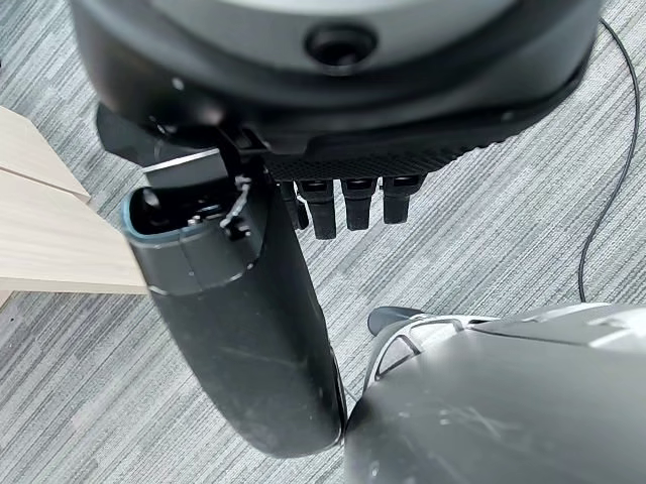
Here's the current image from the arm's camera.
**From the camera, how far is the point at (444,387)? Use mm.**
100mm

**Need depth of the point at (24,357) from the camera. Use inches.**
29.8in

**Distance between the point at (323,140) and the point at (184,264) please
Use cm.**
3.8cm

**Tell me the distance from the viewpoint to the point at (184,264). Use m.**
0.063m

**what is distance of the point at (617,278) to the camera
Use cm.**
49.4cm

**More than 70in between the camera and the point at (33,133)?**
nope

